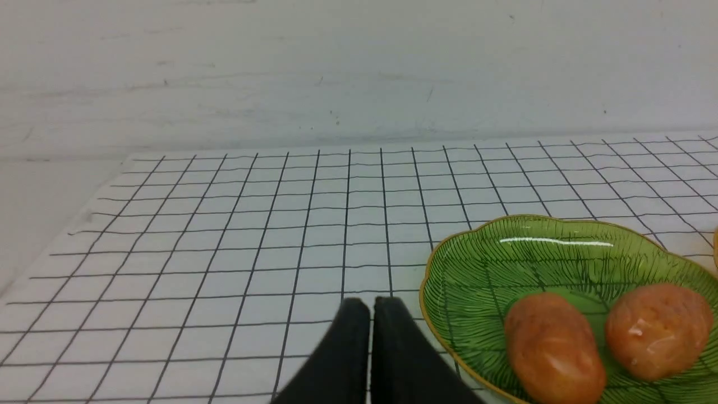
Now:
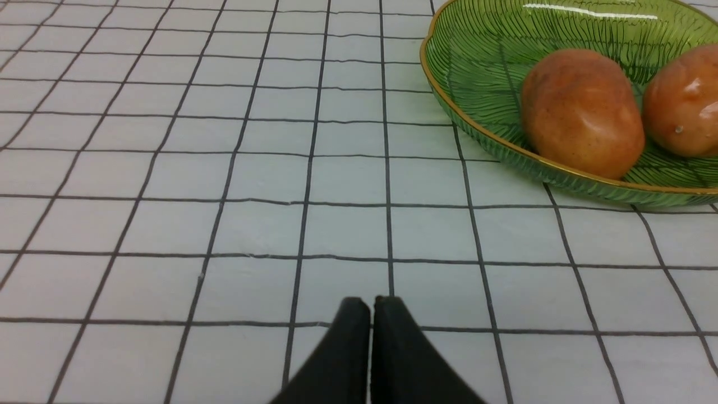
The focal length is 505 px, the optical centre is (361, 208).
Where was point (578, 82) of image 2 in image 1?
[543, 331]
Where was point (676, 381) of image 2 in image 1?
out of view
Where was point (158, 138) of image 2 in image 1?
[212, 383]
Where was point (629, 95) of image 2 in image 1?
[586, 340]
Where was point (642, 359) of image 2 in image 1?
out of view
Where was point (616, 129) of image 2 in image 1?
[579, 372]
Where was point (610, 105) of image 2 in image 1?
[570, 352]
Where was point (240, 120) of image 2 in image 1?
[277, 359]
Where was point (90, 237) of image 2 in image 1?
out of view
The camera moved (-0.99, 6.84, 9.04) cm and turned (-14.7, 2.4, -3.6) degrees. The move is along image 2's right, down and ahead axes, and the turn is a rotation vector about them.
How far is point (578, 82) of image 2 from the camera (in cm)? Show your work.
Same point in image 1: (543, 331)
Lens distortion: small
Without the rotation = (543, 331) rotated by (14.7, -2.4, 3.6) degrees = (511, 208)
Shift in y = 208 - 82 = 126 px
Pixels from centre = 208 - 208 = 0 px
Depth = (focal length · move down - pixels from centre · move ahead) / shift = (505 · 6.84 - 0 · 9.04) / 126 = (3454.2 - 0) / 126 = 3454.2 / 126 = 27.4 cm
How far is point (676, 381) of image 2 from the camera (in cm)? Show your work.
Same point in image 1: out of view, so can't triangulate
Depth by eye ≈ 22.2 cm
